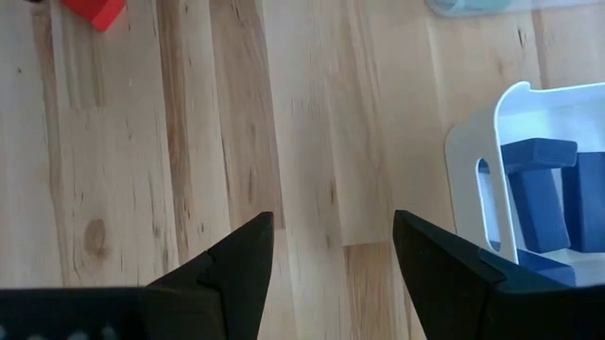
Input: How far should you strafe to line up with the red block? In centimeters, please. Count left as positive.
Output: 17.7
Input: How much farther forward along the gripper's axis is the red block than the fingertips? In centimeters, please.
Output: 17.5
Input: Vertical offset of the red block w.r.t. gripper axis, tool frame. In centimeters, please. Count down as positive.
Output: -8.5
